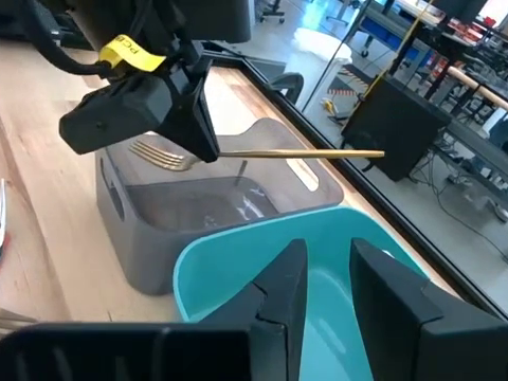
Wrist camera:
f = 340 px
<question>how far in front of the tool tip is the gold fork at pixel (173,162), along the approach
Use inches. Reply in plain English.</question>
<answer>Projected onto the approach axis, the distance from the fingertips to the gold fork at pixel (173,162) comes to 8.0 inches.</answer>
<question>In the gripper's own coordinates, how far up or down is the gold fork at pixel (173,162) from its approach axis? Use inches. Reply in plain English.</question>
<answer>The gripper's vertical error to the gold fork at pixel (173,162), expressed in its own frame, is 1.1 inches down.</answer>
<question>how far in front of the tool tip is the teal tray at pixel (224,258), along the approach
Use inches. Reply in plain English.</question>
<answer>Projected onto the approach axis, the distance from the fingertips to the teal tray at pixel (224,258) comes to 4.7 inches.</answer>
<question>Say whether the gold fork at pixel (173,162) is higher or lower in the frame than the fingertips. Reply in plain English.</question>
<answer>The gold fork at pixel (173,162) is higher in the frame.</answer>
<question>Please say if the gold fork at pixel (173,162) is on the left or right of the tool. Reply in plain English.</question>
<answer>Compared with the jaws, the gold fork at pixel (173,162) is off to the left.</answer>
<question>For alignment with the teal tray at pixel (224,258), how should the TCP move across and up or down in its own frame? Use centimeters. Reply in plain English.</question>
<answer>In the gripper's own frame, pointing the fingers straight at the teal tray at pixel (224,258) calls for a shift of 6.5 centimeters left and 7.7 centimeters down.</answer>
